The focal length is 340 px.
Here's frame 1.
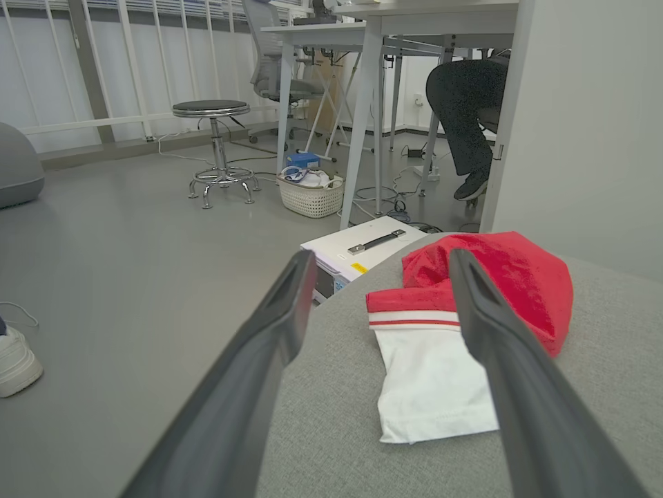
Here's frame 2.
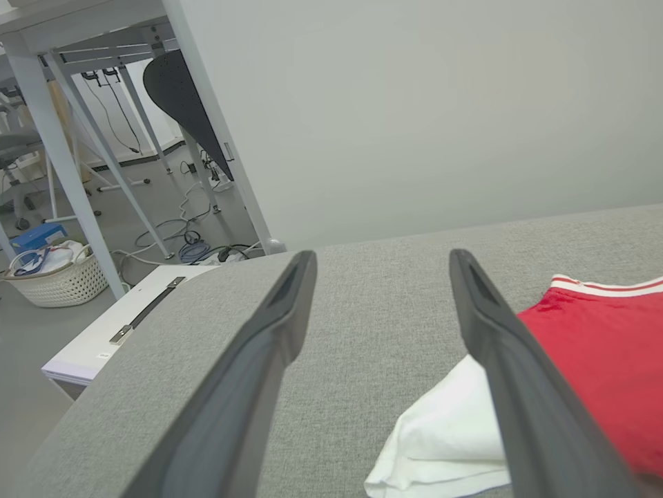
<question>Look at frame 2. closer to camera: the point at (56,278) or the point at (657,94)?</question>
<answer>The point at (657,94)</answer>
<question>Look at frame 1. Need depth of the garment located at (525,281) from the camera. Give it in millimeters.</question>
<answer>309 millimeters</answer>
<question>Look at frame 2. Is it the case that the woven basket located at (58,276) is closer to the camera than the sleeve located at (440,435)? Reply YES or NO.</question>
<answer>NO</answer>
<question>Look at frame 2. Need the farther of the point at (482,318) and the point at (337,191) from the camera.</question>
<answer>The point at (337,191)</answer>
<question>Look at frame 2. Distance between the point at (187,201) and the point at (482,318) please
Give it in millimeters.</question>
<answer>2024 millimeters</answer>
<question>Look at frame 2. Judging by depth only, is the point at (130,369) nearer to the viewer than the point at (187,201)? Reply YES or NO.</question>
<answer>YES</answer>
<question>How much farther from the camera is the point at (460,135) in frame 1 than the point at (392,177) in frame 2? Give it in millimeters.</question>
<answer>749 millimeters</answer>
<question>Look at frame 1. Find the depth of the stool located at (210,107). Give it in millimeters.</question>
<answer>1493 millimeters</answer>
